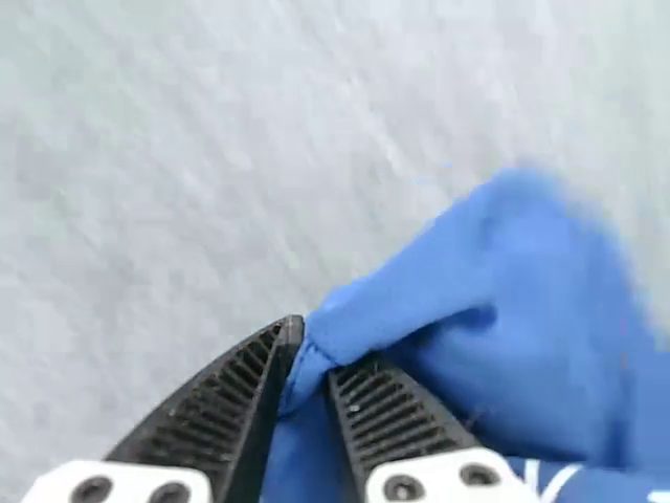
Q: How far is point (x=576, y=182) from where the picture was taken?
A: It's about 0.209 meters away.
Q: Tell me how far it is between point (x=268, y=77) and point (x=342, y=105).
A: About 0.035 meters apart.
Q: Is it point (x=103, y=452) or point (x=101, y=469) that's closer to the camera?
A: Point (x=101, y=469) is in front.
